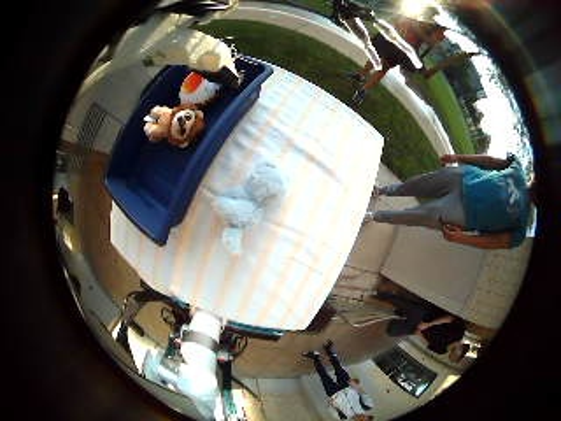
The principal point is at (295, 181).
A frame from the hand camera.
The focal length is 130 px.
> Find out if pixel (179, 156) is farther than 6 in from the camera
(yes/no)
Yes.
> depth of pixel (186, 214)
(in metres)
0.240 m.
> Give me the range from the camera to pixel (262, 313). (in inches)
11.0 in.
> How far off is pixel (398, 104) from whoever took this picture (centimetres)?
147.9 cm.
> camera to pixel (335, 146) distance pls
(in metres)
0.336 m.
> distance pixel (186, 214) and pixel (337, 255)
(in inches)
15.4 in.
